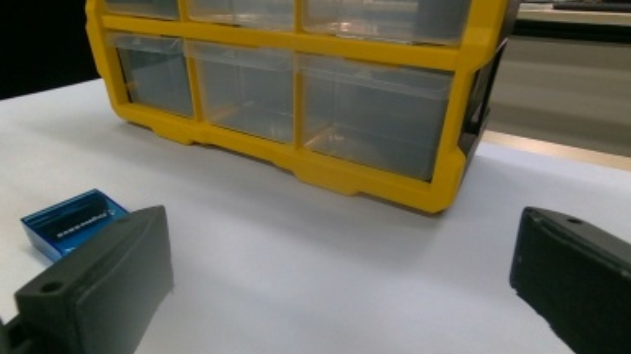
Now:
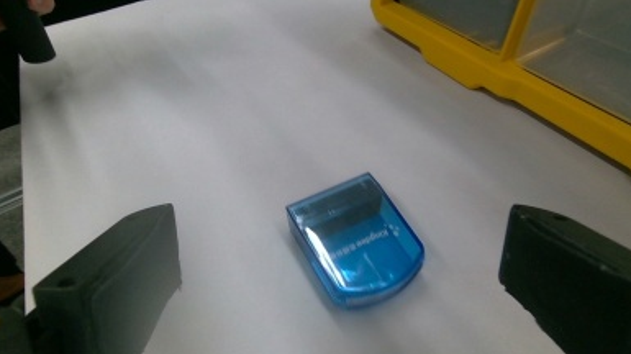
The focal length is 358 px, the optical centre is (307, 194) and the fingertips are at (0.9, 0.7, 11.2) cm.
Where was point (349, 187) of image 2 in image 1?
[79, 199]
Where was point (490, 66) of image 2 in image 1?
[190, 126]
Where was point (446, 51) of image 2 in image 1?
[166, 124]
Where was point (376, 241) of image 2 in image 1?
[96, 221]
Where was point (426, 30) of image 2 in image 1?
[153, 115]
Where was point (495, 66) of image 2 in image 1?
[194, 125]
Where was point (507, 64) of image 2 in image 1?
[202, 124]
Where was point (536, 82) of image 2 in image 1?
[221, 130]
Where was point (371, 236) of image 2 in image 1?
[92, 218]
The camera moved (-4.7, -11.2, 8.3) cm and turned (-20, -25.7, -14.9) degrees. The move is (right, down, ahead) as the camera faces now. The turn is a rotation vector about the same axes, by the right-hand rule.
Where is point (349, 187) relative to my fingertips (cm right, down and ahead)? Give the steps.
Match in image 1: (79, 199)
Lens distortion: small
With the camera's turn undone = (79, 199) rotated by (20, 25.7, 14.9) degrees = (277, 42)
Disparity in y = 42 - 187 = -145 px
Pixels from centre = 42 - 194 = -152 px
Depth = (focal length * move down - pixels from centre * move ahead) / disparity = (358 * (-11.2) - (-152) * 8.3) / (-145) = (-4009.6 - (-1261.6)) / (-145) = -2748 / (-145) = 19.0 cm
Right of the camera = (x - centre x) * depth / focal length = (349 - 307) * 19.0 / 358 = 2.2 cm
Down from the camera = (y - centre y) * depth / focal length = (187 - 194) * 19.0 / 358 = -0.4 cm
Offset = (right, down, depth) - fingertips = (2.2, -0.4, 19.0) - (0.9, 0.7, 11.2) = (1.3, -1.1, 7.8) cm
Between the fingers? no
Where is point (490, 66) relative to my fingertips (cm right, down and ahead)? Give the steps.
Match in image 1: (190, 126)
Lens distortion: small
With the camera's turn undone = (190, 126) rotated by (20, 25.7, 14.9) degrees = (392, -25)
Disparity in x = 392 - 490 = -98 px
Pixels from centre = 392 - 307 = 85 px
Depth = (focal length * move right - pixels from centre * move ahead) / disparity = (358 * (-4.7) - 85 * 8.3) / (-98) = (-1682.6 - 705.5) / (-98) = -2388.1 / (-98) = 24.4 cm
Right of the camera = (x - centre x) * depth / focal length = (490 - 307) * 24.4 / 358 = 12.5 cm
Down from the camera = (y - centre y) * depth / focal length = (66 - 194) * 24.4 / 358 = -8.7 cm
Offset = (right, down, depth) - fingertips = (12.5, -8.7, 24.4) - (0.9, 0.7, 11.2) = (11.6, -9.4, 13.2) cm
Between the fingers? no
